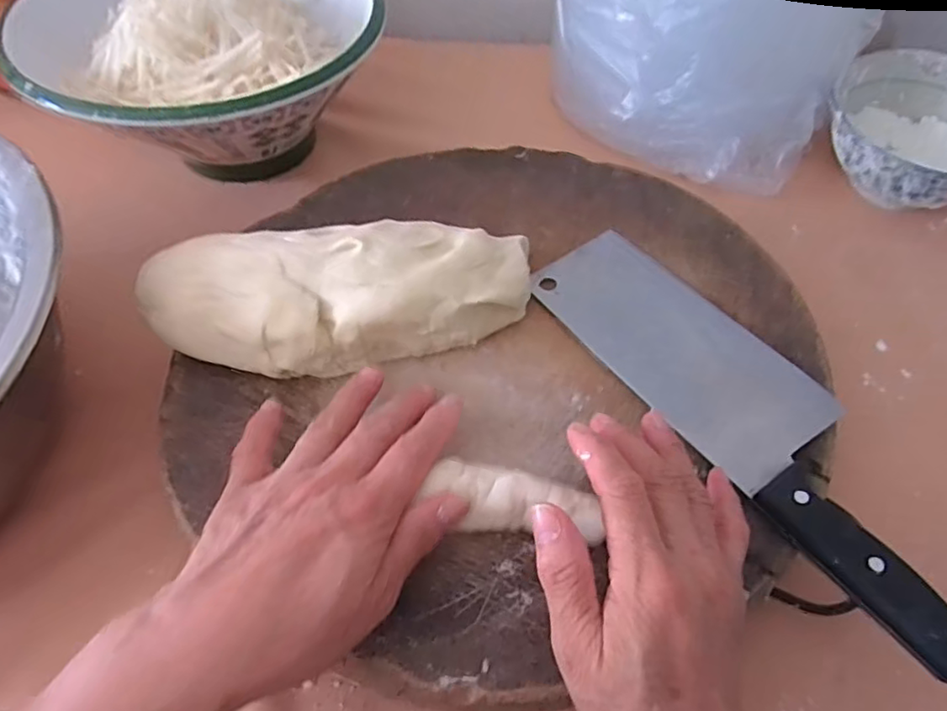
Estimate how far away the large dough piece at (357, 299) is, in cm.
33.3
